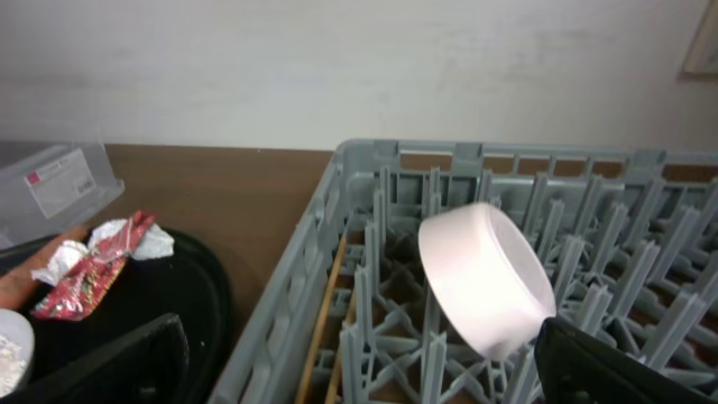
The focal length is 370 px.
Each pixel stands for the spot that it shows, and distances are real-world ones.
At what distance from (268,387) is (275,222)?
10.92 inches

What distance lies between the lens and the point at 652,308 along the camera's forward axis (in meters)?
0.32

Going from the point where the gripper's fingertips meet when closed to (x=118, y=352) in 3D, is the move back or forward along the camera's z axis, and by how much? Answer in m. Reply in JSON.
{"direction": "back", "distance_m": 0.024}

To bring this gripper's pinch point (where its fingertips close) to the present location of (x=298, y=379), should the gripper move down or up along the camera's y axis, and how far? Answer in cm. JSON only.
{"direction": "down", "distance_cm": 9.9}

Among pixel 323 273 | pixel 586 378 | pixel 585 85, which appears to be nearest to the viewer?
pixel 586 378

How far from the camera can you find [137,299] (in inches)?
14.64

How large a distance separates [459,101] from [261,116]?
342 millimetres

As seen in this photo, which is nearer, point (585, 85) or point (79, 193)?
point (79, 193)

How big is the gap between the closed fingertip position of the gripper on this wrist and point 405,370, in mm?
212

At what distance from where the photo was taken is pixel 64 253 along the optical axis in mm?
393

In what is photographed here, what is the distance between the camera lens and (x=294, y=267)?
0.27m

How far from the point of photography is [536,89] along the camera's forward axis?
0.55 m

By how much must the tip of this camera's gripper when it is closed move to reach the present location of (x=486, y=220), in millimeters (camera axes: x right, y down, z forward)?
(91, -21, 159)

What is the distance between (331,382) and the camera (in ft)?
0.88

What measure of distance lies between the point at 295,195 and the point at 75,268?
10.72 inches

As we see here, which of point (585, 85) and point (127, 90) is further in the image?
point (127, 90)

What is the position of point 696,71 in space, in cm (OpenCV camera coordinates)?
(47.8, -18.2, 50.8)

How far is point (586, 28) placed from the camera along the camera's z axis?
503mm

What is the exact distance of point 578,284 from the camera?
0.34 metres

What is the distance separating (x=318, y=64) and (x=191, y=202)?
0.29 meters

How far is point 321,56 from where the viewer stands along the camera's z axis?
1.911 ft

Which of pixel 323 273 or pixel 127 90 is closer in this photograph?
pixel 323 273

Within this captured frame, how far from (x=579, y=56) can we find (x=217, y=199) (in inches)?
22.41

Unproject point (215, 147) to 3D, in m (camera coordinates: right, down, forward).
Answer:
(-0.269, -0.103, 0.700)

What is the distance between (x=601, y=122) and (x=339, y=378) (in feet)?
1.82

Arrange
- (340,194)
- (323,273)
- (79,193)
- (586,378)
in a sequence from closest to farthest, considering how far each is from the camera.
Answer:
(586,378), (323,273), (340,194), (79,193)

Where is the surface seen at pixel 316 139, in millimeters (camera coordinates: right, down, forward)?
(-70, -110, 660)
